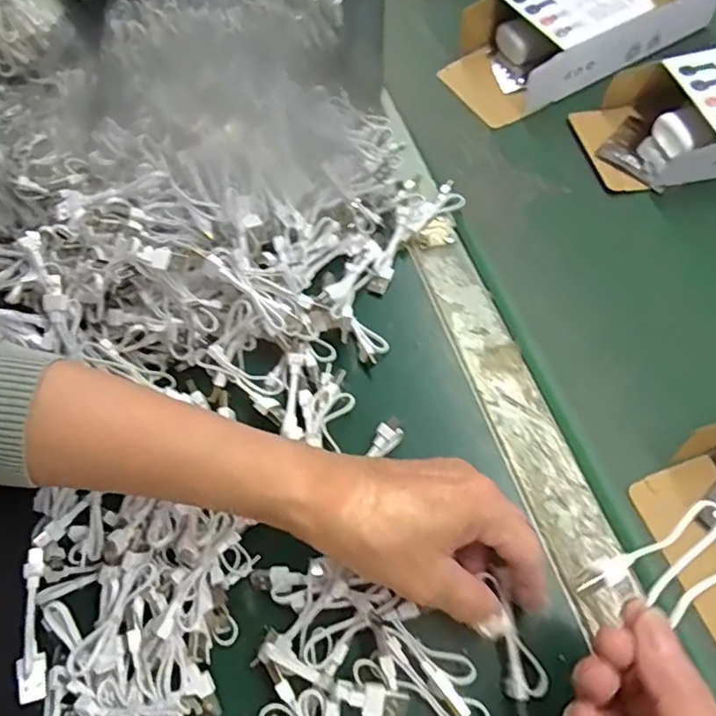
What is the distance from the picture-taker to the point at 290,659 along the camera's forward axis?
30.6cm

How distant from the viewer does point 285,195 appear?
1.316ft

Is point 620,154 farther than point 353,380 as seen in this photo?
Yes

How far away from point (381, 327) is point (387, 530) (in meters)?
0.176

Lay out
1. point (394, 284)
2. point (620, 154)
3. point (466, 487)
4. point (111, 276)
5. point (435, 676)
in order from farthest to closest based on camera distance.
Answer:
1. point (620, 154)
2. point (394, 284)
3. point (111, 276)
4. point (435, 676)
5. point (466, 487)

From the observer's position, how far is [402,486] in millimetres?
268

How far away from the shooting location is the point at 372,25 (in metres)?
0.426

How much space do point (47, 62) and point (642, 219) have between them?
0.490m

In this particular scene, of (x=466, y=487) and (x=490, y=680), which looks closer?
(x=466, y=487)

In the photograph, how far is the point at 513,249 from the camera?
434 mm

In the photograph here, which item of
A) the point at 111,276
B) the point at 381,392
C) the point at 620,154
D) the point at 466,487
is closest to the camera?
the point at 466,487

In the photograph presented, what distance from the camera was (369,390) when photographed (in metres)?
0.385

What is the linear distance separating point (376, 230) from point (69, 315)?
227 mm

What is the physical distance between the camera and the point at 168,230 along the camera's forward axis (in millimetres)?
378

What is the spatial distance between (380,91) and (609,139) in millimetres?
202

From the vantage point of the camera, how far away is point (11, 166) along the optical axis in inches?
15.52

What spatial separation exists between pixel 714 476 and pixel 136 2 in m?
0.552

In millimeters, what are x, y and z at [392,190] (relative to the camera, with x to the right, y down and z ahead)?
(26, -131, 431)

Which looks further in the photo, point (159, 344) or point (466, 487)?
point (159, 344)

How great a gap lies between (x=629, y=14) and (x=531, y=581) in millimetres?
471

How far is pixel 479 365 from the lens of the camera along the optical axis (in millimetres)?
398

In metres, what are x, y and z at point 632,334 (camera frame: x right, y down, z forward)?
(0.196, -0.018, 0.412)

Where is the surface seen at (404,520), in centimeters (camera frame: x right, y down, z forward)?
(2.0, 7.1, 25.8)
